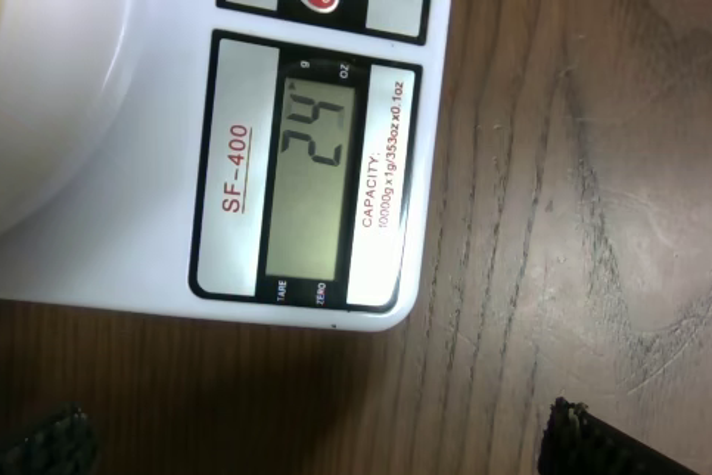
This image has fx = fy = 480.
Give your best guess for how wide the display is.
roughly 0.7 in

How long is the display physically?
roughly 2.0 in

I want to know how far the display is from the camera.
roughly 5.0 in

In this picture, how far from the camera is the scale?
roughly 4.9 in

